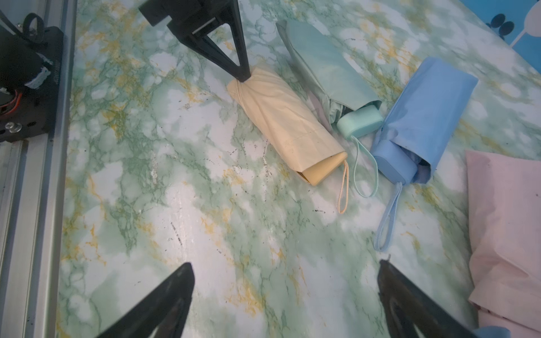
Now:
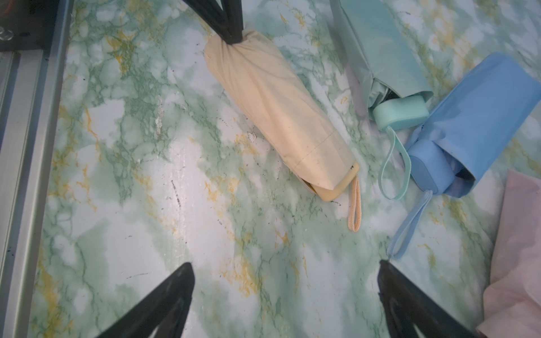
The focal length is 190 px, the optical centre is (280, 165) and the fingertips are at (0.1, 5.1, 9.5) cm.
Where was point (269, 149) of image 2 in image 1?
[253, 176]
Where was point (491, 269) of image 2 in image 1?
[470, 241]
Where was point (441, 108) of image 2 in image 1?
[394, 110]
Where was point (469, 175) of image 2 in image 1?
[426, 162]
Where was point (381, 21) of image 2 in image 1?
[327, 52]
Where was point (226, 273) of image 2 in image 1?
[231, 297]
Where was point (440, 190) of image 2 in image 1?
[407, 180]
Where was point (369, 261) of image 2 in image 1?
[359, 258]
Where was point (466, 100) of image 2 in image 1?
[411, 100]
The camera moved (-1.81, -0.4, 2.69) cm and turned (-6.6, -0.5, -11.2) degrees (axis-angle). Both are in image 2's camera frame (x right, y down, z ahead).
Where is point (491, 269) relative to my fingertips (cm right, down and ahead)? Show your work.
In image 1: (470, 241)
Lens distortion: small
With the camera's turn undone = (470, 241) rotated by (6.6, 0.5, 11.2) degrees = (448, 251)
Disparity in x = 448 - 491 = -43 px
Pixels from centre = 448 - 280 = 168 px
Depth = (focal length × move right - pixels from centre × move ahead) / disparity = (190 × (-1.81) - 168 × 2.69) / (-43) = (-343.9 - 451.92) / (-43) = -795.82 / (-43) = 18.5 cm
Right of the camera ≈ 20.6 cm
Down from the camera ≈ 9.6 cm
From the fingertips = (right, down, depth) - fingertips = (20.6, 9.6, 18.5) - (0.1, 5.1, 9.5) = (20.5, 4.5, 9.0) cm
If I closed now, would that point be between the fingertips? no
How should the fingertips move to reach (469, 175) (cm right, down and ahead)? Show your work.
In image 1: (426, 162)
Lens distortion: small
With the camera's turn undone = (426, 162) rotated by (6.6, 0.5, 11.2) degrees = (429, 169)
Disparity in x = 429 - 469 = -40 px
Pixels from centre = 429 - 280 = 149 px
Depth = (focal length × move right - pixels from centre × move ahead) / disparity = (190 × (-1.81) - 149 × 2.69) / (-40) = (-343.9 - 400.81) / (-40) = -744.71 / (-40) = 18.6 cm
Right of the camera = (x - centre x) × depth / focal length = (469 - 280) × 18.6 / 190 = 18.5 cm
Down from the camera = (y - centre y) × depth / focal length = (175 - 165) × 18.6 / 190 = 1.0 cm
From the fingertips = (right, down, depth) - fingertips = (18.5, 1.0, 18.6) - (0.1, 5.1, 9.5) = (18.4, -4.1, 9.1) cm
If I closed now, would that point be between the fingertips? no
